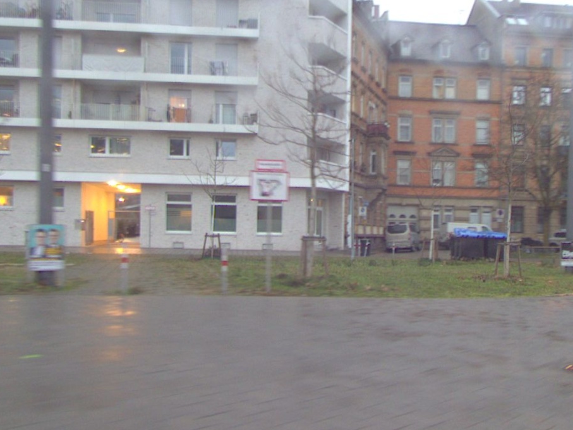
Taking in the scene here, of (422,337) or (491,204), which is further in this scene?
(491,204)

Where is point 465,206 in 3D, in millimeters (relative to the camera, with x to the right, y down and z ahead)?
(15692, -675, 54779)

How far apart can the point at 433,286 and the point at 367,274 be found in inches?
128

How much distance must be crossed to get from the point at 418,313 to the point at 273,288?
13.1ft

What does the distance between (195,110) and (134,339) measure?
31410mm

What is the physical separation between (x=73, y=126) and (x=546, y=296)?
30.2 metres

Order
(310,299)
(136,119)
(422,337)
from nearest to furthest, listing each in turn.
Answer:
1. (422,337)
2. (310,299)
3. (136,119)

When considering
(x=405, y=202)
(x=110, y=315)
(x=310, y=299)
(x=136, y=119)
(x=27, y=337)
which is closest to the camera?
(x=27, y=337)

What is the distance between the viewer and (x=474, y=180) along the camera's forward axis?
5494 centimetres

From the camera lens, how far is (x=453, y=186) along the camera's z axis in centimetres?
5476

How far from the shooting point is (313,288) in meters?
13.8

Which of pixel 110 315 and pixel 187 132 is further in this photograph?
pixel 187 132

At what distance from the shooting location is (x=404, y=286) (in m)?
14.7

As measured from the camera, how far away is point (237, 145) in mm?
37951

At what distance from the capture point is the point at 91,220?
39482 mm

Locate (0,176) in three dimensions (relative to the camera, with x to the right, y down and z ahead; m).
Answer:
(-16.65, -2.12, 36.64)

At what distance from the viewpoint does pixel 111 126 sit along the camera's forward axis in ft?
120

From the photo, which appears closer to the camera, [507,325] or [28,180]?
[507,325]

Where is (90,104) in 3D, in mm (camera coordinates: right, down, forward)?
(-11909, -6425, 38290)

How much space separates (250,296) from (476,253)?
21651 mm

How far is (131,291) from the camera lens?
11.8m

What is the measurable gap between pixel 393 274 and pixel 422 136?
37.2 meters

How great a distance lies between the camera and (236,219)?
38.4 metres
